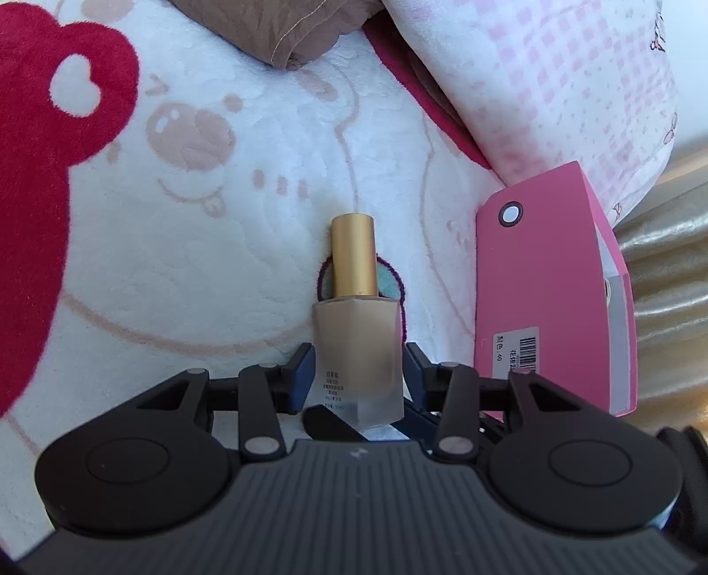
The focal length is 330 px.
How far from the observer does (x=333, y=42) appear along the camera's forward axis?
194mm

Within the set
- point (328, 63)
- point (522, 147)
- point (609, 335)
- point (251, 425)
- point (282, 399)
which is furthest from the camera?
point (522, 147)

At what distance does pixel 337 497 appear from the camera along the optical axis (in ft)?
0.159

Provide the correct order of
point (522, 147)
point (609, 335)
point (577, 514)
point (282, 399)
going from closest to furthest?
point (577, 514)
point (282, 399)
point (609, 335)
point (522, 147)

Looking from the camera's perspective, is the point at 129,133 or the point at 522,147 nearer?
the point at 129,133

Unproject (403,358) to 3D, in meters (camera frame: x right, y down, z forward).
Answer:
(0.019, 0.036, 0.133)

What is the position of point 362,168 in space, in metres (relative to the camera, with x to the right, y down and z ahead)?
(0.003, -0.066, 0.202)

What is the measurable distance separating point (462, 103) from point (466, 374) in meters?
0.246

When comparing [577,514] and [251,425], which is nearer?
[577,514]

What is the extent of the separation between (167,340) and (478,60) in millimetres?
264

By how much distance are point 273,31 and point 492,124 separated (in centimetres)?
21.0

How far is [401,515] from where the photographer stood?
44 mm

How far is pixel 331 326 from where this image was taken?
0.475 ft

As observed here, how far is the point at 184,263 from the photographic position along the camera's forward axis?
12.6cm

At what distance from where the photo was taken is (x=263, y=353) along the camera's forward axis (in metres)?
0.140

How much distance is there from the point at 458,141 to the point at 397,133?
89mm

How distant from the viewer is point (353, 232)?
0.166 m

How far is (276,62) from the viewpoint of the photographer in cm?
15.8

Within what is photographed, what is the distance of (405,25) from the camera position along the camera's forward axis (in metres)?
0.185

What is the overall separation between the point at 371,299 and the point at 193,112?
12.9 centimetres

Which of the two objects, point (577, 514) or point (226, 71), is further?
point (226, 71)

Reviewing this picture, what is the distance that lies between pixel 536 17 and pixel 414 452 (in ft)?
0.937

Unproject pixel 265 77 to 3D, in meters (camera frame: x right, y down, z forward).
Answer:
(-0.055, -0.117, 0.168)
